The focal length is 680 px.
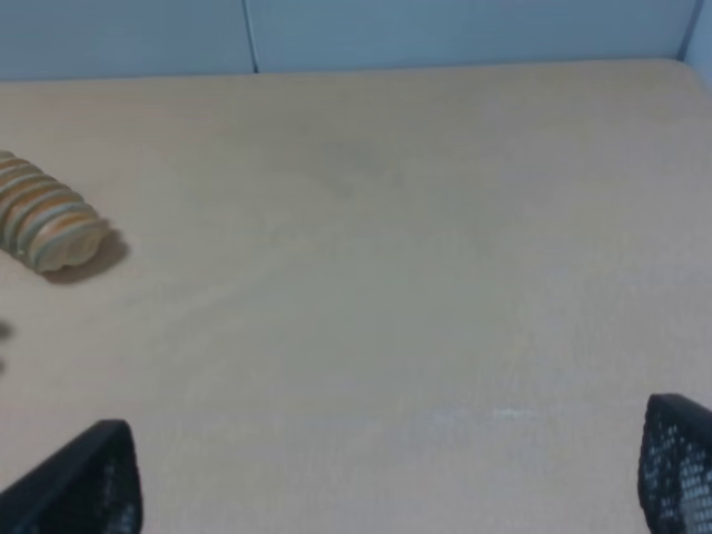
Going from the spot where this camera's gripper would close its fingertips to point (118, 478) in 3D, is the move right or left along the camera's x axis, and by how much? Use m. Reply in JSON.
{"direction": "left", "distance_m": 0.041}

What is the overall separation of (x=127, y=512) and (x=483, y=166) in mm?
509

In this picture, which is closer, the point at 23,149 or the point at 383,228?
the point at 383,228

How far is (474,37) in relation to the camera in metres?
0.68

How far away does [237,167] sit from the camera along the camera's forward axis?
58.2 centimetres

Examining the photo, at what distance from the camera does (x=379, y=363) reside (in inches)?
17.19

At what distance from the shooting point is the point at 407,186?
1.855ft

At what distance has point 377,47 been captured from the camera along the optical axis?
679mm

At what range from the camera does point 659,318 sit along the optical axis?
46.4cm

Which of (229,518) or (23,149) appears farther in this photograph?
(23,149)

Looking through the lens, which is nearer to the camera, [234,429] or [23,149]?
[234,429]

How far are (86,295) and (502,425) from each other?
29.5 cm

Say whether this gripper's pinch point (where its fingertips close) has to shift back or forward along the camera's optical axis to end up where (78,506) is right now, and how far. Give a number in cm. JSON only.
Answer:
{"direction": "back", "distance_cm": 2.2}

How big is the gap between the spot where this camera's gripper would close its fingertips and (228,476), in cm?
28.6

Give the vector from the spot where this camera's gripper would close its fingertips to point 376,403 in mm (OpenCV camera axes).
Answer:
(9, 53, 295)

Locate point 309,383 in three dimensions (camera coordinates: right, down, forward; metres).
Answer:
(-0.031, 0.072, 0.426)

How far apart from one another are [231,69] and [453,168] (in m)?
0.26

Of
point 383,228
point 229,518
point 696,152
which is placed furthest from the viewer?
point 696,152

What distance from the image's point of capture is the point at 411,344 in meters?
0.45

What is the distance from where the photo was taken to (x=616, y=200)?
0.55 meters

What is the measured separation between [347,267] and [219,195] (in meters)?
0.13

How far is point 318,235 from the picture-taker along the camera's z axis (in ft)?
1.72

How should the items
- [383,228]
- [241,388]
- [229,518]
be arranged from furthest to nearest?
1. [383,228]
2. [241,388]
3. [229,518]

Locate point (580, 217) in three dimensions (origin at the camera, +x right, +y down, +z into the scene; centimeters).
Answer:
(17.5, -4.0, 53.7)

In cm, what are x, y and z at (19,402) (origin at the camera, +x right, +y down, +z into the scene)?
(-20.6, 8.2, 41.6)

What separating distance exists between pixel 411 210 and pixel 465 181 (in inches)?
2.38

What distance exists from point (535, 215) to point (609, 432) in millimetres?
195
